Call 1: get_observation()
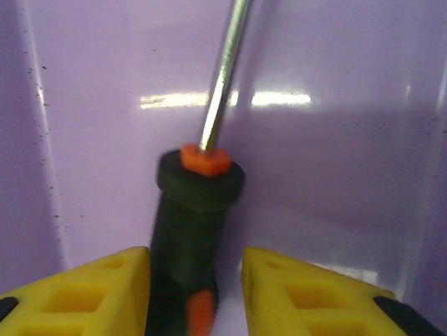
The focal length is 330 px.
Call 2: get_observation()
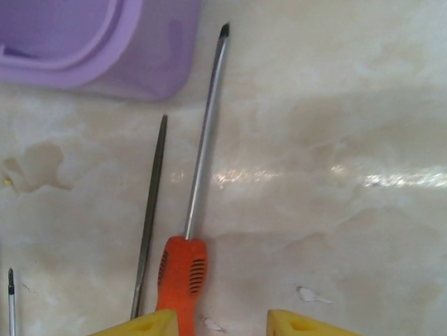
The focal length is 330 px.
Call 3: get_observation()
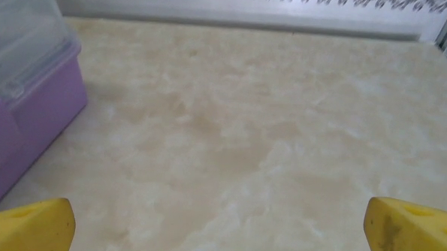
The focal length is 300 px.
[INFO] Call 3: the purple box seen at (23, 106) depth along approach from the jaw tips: 5 inches
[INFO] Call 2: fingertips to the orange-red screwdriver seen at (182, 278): 2 inches
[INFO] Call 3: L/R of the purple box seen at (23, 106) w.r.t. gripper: left
